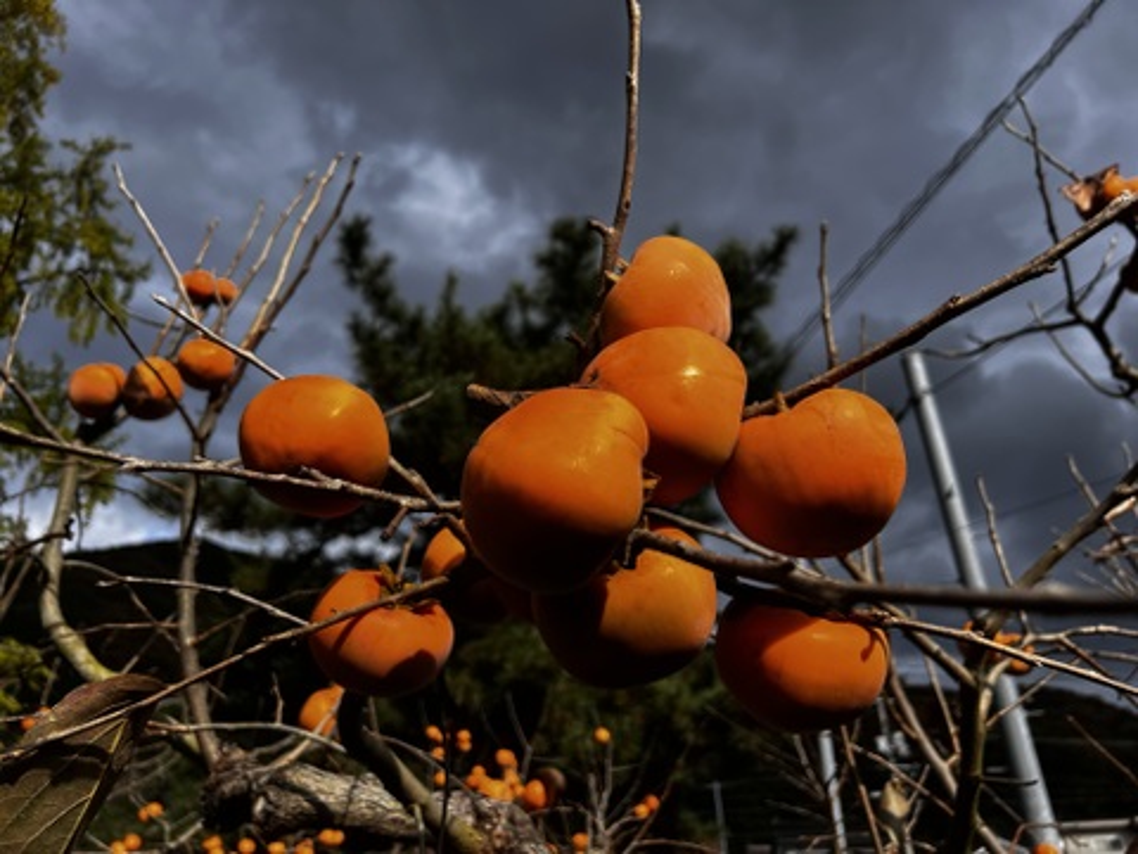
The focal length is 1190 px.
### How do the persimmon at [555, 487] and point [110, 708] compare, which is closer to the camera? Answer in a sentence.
Of point [110, 708] and the persimmon at [555, 487], the one nearer the lens is the persimmon at [555, 487].

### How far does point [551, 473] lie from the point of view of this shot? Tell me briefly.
The depth at point [551, 473] is 397 millimeters.

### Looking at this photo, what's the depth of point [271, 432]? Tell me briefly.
The camera sees point [271, 432] at a depth of 528 millimeters.

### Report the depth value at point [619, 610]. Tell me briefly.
The range from the camera to point [619, 610] is 431 millimeters.

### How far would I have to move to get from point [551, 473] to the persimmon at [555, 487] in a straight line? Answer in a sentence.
The straight-line distance between point [551, 473] and the persimmon at [555, 487] is 5 millimeters.

